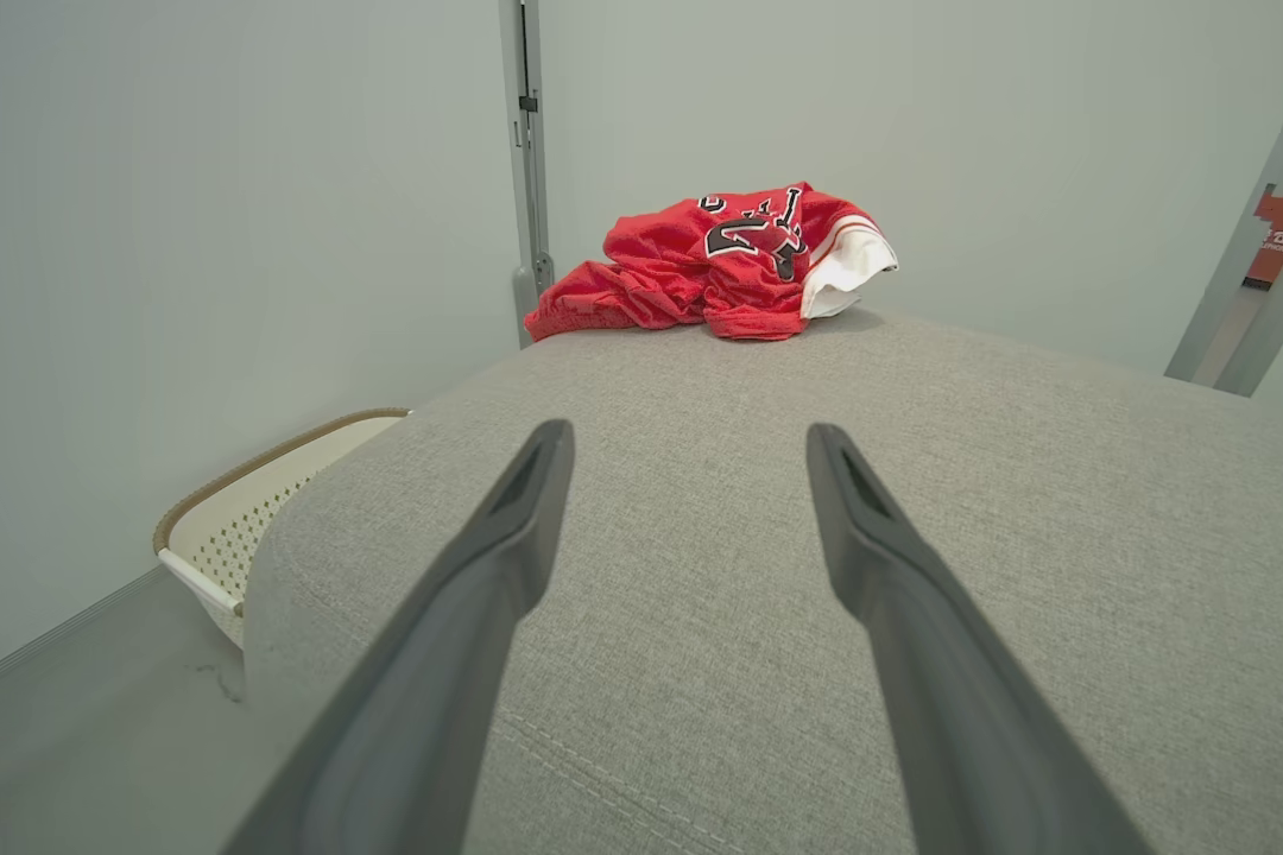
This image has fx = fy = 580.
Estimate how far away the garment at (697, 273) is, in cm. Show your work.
Actual span ~ 29.3 cm
Edge pixels: (544, 293), (890, 248)
Apparent span = sqrt((890 - 544)**2 + (293 - 248)**2) = 349 px
Distance = focal length * actual span / apparent span = 580 * 29.3 / 349 = 48.7 cm
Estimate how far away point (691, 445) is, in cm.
33.9
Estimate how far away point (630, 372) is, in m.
0.42
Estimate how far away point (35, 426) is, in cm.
45.6
